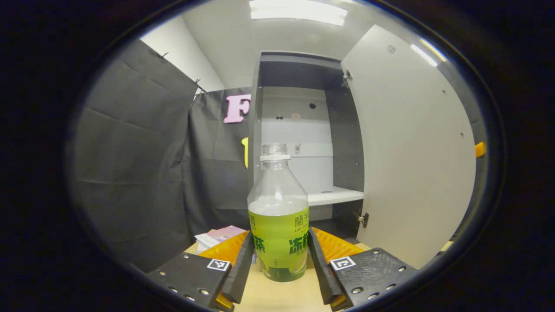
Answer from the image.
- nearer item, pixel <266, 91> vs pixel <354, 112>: Pixel <354, 112>.
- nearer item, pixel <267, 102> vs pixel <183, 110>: Pixel <267, 102>.
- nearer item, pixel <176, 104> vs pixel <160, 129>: Pixel <160, 129>.
